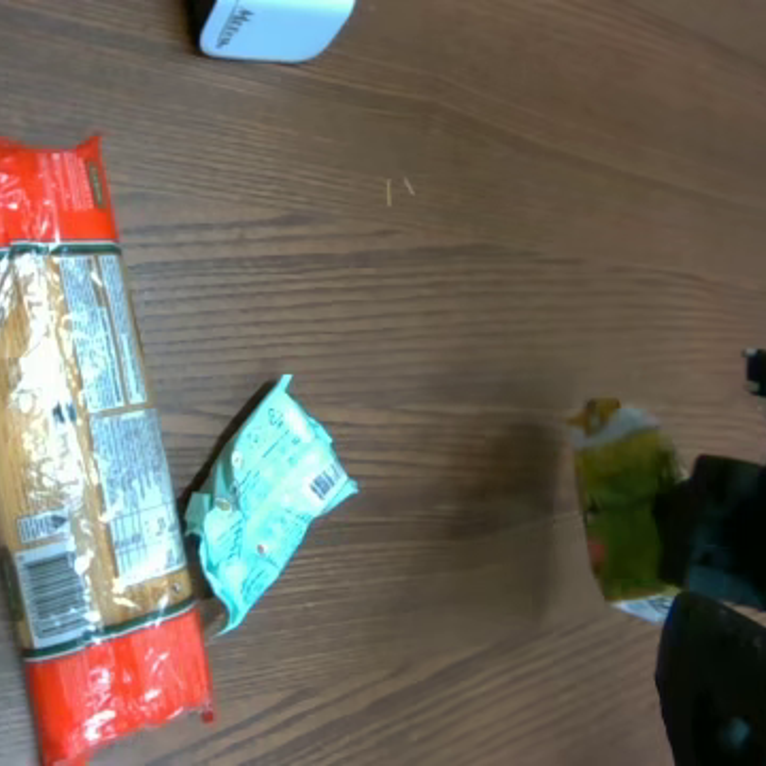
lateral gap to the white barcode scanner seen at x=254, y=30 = 0.7 inches to the left
